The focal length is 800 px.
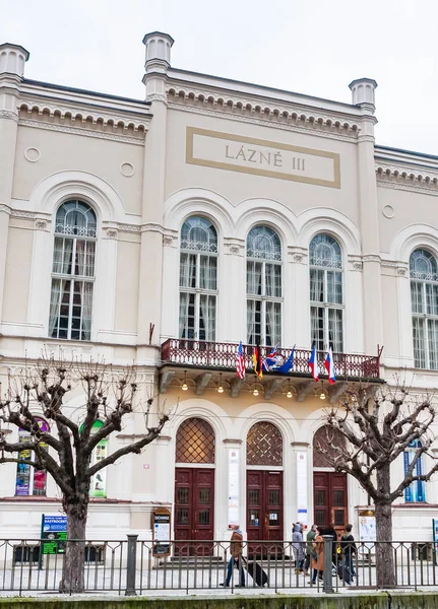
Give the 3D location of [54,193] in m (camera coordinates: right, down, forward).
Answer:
(-6.01, -4.06, 29.14)

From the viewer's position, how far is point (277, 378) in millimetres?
29109

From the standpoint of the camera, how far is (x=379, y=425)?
30.9m

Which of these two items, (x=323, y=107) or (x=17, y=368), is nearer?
(x=17, y=368)

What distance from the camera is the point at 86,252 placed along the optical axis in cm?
2930

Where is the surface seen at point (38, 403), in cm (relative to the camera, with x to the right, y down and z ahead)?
(-616, 338, 2720)

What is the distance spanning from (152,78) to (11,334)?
11.4 metres

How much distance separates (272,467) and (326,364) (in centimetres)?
436

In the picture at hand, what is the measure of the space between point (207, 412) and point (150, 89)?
1260 cm

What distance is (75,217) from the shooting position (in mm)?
29562

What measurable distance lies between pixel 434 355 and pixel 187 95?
14.8 metres

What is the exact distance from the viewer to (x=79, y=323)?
28.6m

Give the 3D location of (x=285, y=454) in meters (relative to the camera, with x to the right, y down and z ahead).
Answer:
(2.47, 5.60, 29.81)

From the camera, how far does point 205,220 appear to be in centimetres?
3120

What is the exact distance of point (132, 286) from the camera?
95.9 ft

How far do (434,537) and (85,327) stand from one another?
15.3 m

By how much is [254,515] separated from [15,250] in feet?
41.8

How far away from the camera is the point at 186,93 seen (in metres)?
31.3

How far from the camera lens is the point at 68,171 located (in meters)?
29.5

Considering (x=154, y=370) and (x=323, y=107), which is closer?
(x=154, y=370)
